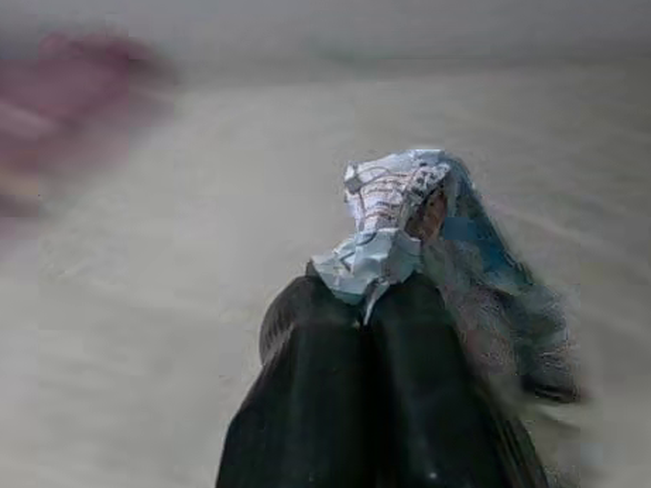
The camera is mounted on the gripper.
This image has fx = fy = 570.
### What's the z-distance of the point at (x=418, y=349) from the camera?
6.9cm

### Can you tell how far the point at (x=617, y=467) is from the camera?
45.9cm

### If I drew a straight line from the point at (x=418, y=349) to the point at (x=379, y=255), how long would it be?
2.0cm

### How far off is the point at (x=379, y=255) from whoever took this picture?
8.5cm

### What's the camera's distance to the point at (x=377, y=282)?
8.4cm

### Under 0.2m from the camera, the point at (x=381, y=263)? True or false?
True

